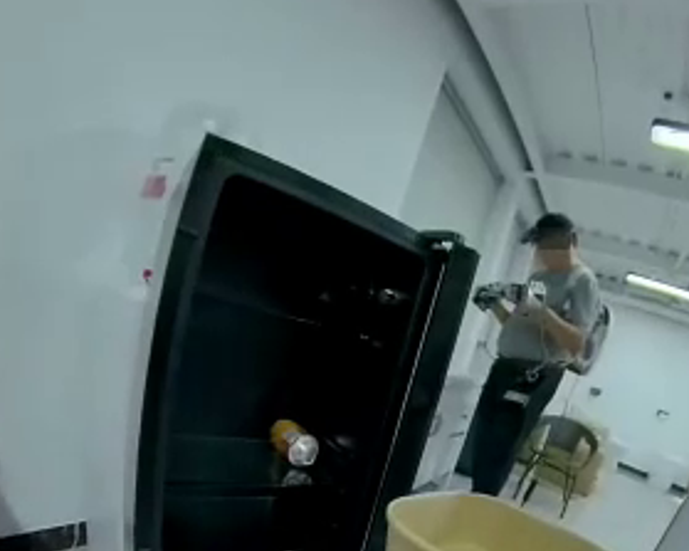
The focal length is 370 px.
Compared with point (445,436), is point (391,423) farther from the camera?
No

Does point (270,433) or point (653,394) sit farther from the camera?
Point (653,394) is farther.

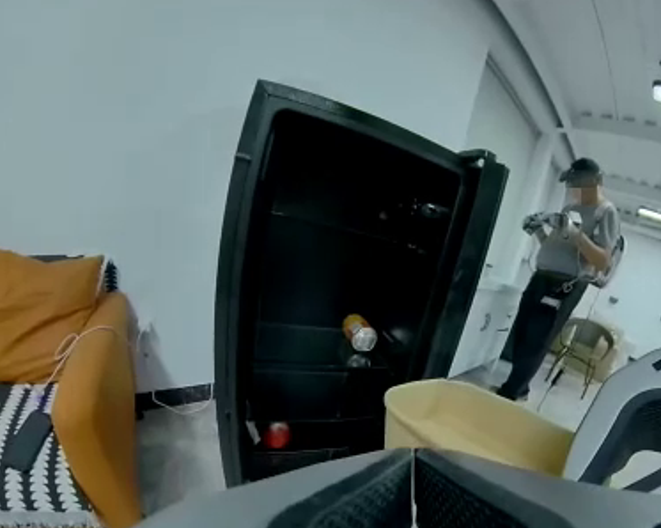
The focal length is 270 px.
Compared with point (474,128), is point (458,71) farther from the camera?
No

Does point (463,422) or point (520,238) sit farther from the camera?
Point (520,238) is farther.

